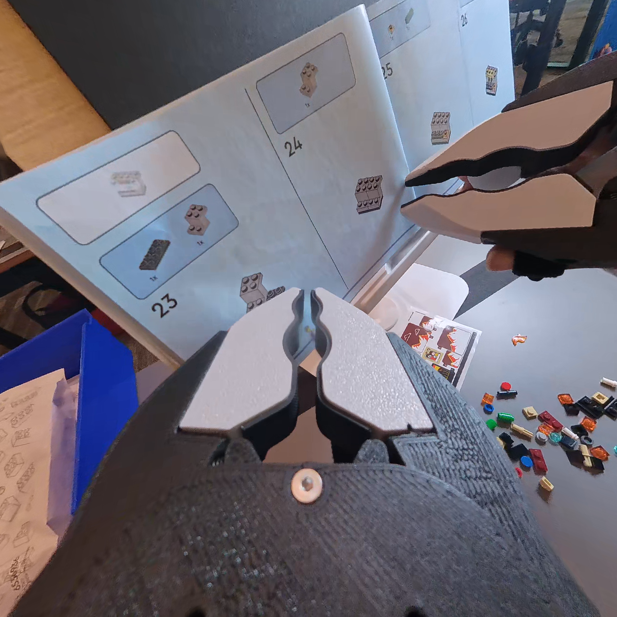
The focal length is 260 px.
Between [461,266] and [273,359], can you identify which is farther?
[461,266]

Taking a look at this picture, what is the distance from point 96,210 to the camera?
0.086m

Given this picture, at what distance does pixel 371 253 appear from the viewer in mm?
169

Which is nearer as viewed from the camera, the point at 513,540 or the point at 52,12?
the point at 513,540

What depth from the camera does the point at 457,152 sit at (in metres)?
0.151

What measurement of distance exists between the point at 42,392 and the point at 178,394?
0.361m

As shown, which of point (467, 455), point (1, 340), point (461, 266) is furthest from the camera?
point (1, 340)

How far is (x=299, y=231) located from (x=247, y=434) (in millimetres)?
100

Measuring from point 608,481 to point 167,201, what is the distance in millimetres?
357

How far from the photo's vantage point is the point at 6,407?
29.2 cm

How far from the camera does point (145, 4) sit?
9.2 centimetres

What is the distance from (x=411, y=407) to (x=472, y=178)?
0.578 ft

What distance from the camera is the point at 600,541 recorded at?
0.188 metres

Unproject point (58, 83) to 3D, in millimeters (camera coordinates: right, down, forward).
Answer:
(-84, -76, 87)

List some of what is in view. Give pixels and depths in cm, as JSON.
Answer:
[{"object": "printed paper bag", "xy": [23, 467], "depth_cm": 25.2}, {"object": "open instruction booklet", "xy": [233, 167], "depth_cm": 10.9}, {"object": "sticker sheet", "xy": [440, 347], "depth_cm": 30.2}, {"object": "blue bin", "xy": [100, 367], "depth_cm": 33.1}, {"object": "white stand", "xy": [430, 290], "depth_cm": 35.5}]

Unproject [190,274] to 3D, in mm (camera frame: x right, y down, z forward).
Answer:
(-48, -14, 106)

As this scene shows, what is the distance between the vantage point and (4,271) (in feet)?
3.908

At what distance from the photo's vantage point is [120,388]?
0.350 meters
